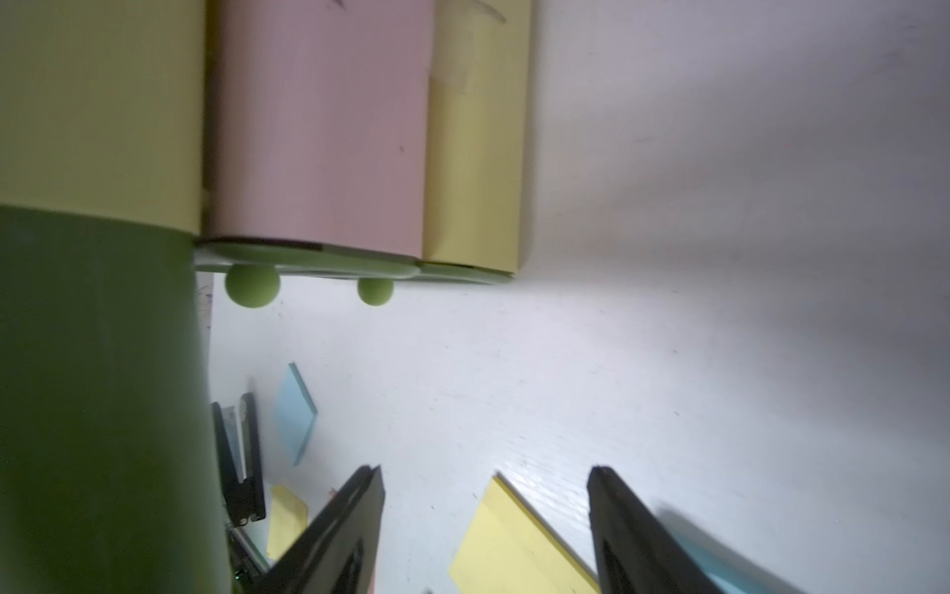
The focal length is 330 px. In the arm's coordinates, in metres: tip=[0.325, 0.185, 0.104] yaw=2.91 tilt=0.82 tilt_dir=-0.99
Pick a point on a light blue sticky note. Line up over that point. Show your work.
Light blue sticky note: at (295, 415)
Going straight down, the gripper lands at: (596, 410)
Error right in the image: about -0.337 m
Error up in the image: about -0.060 m
Image right, in the arm's axes = (cos(yaw), sin(yaw)) = (cos(2.91), sin(2.91)) = (-0.973, 0.230)
Image up, in the arm's axes = (-sin(yaw), cos(yaw)) = (-0.230, -0.973)
Move = error right * image right + error up * image up = -0.337 * (-0.973, 0.230) + (-0.060) * (-0.230, -0.973) = (0.342, -0.019) m
Goal = tip + move = (0.325, 0.185) + (0.342, -0.019) = (0.667, 0.166) m
Length of the move = sqrt(0.342^2 + (-0.019)^2) = 0.343 m
Already lined up (within 0.02 m)? 0.343 >= 0.02, so no
